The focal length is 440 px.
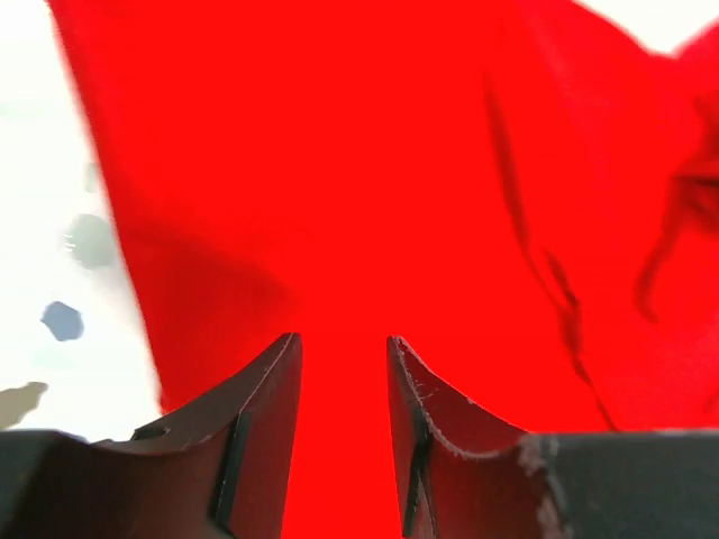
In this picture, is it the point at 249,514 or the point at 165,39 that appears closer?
the point at 249,514

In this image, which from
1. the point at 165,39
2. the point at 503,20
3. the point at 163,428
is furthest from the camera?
the point at 503,20

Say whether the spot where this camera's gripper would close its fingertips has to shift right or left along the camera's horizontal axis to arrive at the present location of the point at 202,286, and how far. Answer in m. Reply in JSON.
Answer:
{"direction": "left", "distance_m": 0.058}

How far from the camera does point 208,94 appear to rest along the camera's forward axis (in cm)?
15.9

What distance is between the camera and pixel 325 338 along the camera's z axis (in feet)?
0.668

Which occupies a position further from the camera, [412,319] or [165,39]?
[412,319]

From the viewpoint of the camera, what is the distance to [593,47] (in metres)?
0.227

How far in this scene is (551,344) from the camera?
0.264 meters

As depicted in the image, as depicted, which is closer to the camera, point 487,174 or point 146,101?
point 146,101

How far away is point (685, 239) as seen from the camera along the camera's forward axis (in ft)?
0.914

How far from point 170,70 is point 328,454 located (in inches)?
7.18

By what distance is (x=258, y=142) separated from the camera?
0.561 feet

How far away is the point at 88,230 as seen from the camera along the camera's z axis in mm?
154

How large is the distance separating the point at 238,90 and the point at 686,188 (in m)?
0.274

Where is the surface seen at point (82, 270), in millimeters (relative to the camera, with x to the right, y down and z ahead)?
(-103, -1, 156)

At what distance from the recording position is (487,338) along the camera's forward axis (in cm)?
24.4

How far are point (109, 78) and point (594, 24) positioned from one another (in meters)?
0.228

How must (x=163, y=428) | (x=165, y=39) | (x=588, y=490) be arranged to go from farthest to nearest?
1. (x=165, y=39)
2. (x=163, y=428)
3. (x=588, y=490)

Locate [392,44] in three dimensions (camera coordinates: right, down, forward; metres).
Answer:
(0.011, -0.096, 0.183)

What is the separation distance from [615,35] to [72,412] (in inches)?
12.26

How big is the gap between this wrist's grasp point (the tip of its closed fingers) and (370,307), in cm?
6.3

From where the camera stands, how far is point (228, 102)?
0.534 ft

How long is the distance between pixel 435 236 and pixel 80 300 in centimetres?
15.2

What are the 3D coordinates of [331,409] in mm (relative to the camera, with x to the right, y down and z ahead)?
(-17, 66, 214)

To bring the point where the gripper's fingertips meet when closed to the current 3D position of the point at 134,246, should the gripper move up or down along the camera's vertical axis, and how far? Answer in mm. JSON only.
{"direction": "up", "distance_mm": 34}

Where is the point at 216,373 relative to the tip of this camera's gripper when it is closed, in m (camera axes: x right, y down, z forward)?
(-0.056, 0.018, 0.037)

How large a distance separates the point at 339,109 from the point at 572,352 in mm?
203
